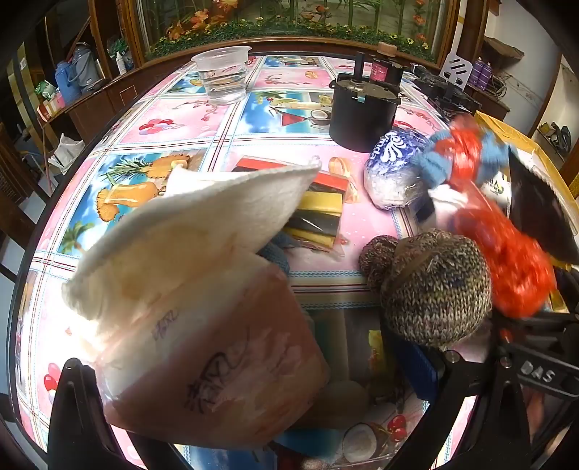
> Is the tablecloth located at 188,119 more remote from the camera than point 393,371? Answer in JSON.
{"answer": true}
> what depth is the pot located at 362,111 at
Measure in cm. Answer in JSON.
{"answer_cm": 15.2}
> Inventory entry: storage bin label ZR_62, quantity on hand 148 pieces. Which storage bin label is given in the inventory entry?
ZR_62
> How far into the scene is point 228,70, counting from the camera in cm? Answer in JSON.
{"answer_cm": 20.2}
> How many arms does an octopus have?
Eight
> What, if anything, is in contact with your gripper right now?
A crumpled, pale pinkish bag or wrapper
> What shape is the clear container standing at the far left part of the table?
Round, like a tub
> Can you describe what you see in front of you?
A table with a colorful food-patterned covering holds a clear tub, a black container and assorted wrapped items, with a pale crumpled bag and black gripper parts close to the camera.
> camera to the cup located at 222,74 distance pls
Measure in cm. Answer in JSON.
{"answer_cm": 20.4}
